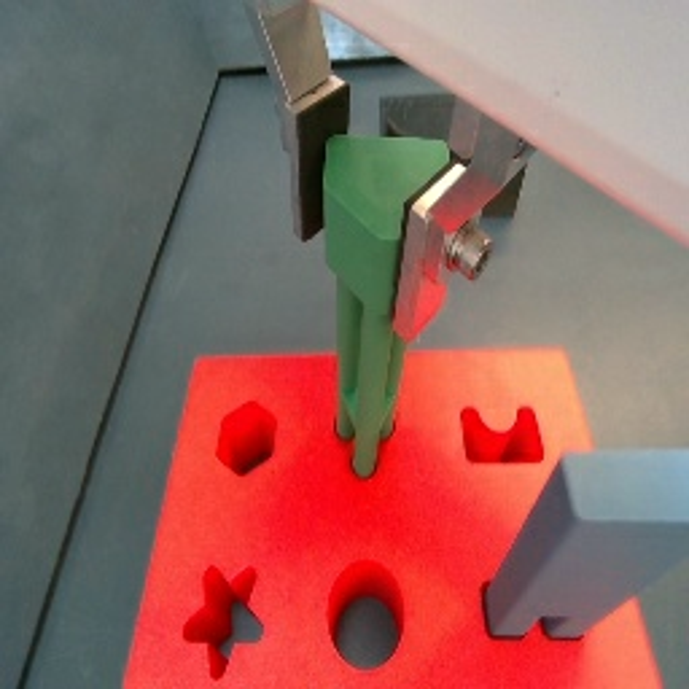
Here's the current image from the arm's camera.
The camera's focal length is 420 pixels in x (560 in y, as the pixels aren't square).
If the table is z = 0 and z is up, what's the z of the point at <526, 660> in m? approx. 0.049 meters
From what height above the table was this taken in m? approx. 0.259 meters
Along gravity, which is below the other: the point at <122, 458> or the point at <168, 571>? the point at <122, 458>
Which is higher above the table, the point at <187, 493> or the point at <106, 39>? the point at <106, 39>
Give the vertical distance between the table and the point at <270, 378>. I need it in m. approx. 0.050 meters
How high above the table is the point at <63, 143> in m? approx. 0.080 meters
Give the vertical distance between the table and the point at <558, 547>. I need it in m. approx. 0.130 meters
